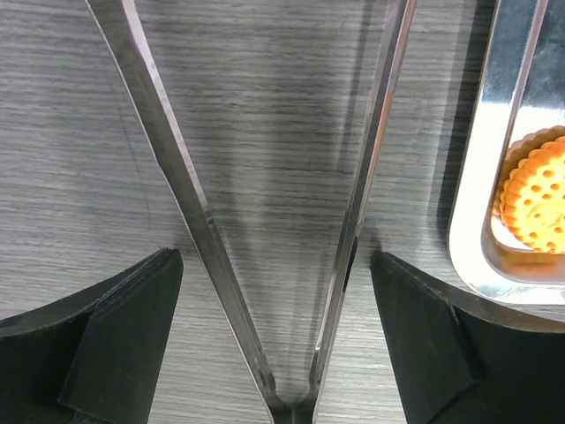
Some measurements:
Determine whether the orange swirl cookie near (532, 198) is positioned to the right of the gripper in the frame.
Yes.
